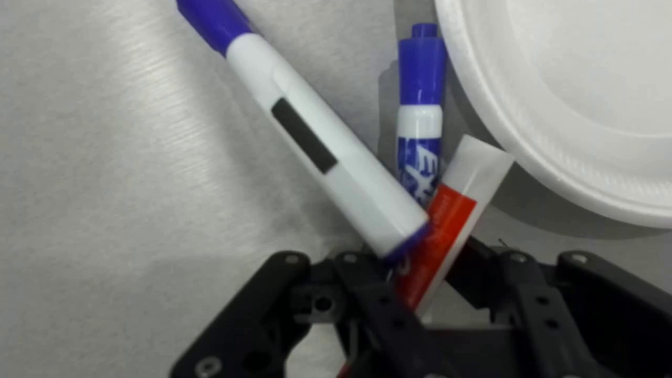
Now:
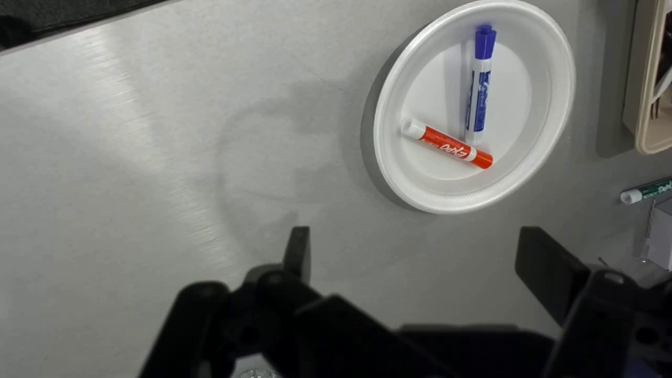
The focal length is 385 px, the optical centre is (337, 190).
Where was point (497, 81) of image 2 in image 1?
out of view
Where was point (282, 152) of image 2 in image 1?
hidden
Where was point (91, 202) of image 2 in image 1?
out of view
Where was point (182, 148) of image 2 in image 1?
[42, 83]
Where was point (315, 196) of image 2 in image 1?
hidden
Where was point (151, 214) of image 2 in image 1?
out of view
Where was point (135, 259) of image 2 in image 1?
out of view
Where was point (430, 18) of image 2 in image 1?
out of view
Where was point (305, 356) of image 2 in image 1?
on the gripper
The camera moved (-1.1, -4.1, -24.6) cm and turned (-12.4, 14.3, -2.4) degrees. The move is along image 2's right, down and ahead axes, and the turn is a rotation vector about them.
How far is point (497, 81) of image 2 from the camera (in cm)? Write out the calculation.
Match in image 1: out of view, so can't triangulate
Estimated depth ≈ 40.7 cm
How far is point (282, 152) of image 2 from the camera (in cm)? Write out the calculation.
Match in image 1: hidden, so can't triangulate
Estimated depth ≈ 38.6 cm
